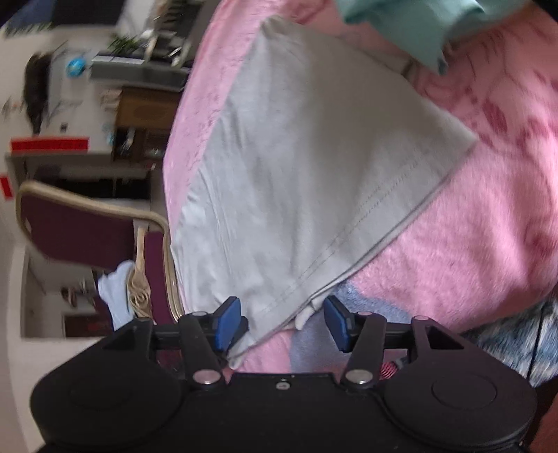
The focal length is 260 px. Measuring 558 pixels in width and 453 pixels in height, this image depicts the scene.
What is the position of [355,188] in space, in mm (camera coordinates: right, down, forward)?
(46, -35, 163)

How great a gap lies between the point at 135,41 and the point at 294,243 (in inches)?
94.18

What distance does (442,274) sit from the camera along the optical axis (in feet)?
0.390

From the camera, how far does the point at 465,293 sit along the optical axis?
108 millimetres

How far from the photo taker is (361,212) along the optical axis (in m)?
0.159

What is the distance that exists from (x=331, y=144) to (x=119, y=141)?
2.622 meters

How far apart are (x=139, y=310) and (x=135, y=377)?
0.506 metres

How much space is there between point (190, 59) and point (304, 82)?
231.2 centimetres

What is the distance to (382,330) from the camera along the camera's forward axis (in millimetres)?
81

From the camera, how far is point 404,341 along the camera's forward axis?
86mm

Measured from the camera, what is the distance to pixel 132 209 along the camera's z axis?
59.7cm

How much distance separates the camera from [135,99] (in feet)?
5.545

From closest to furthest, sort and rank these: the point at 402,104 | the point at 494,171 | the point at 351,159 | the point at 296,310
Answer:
the point at 494,171, the point at 402,104, the point at 351,159, the point at 296,310

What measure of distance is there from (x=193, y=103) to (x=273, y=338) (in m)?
0.501

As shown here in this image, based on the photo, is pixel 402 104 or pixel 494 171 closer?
pixel 494 171

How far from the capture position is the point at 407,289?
0.133m

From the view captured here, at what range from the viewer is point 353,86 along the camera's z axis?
15.9 cm

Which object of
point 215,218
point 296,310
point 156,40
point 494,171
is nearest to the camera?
point 494,171

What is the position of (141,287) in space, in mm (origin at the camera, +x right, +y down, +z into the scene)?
(-310, 100, 497)

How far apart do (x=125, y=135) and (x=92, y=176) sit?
1422 mm

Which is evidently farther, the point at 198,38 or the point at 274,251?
the point at 198,38

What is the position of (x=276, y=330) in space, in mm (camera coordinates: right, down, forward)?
(-7, 79, 221)

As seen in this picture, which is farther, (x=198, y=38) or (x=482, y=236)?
(x=198, y=38)
